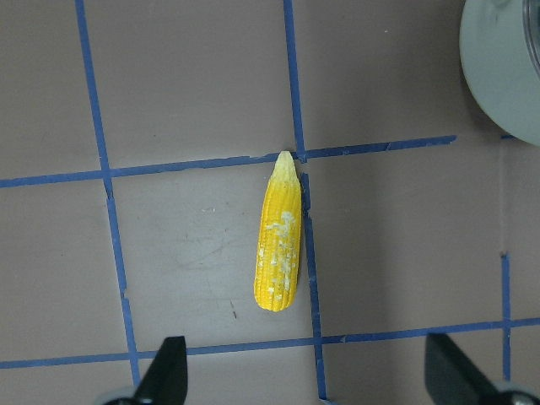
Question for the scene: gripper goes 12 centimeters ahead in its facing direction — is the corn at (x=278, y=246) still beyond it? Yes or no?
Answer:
Yes.
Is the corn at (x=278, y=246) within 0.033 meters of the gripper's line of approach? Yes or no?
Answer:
Yes.
